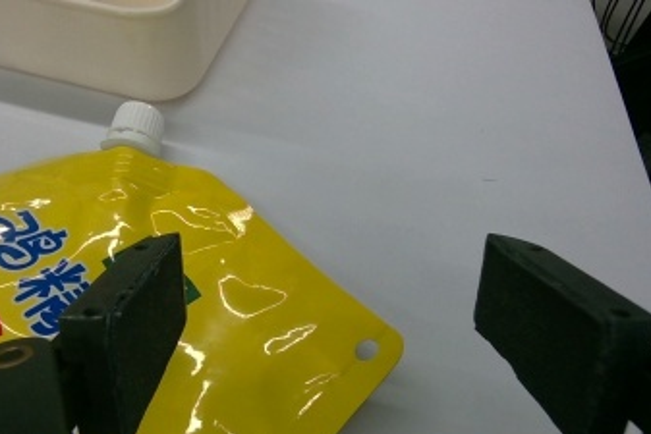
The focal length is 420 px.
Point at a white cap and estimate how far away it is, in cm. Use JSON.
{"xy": [138, 126], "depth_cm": 16.0}
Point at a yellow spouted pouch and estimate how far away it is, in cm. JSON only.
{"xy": [0, 247], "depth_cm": 13.4}
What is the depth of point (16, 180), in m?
0.15
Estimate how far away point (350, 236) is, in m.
0.17
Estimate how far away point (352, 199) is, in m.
0.18
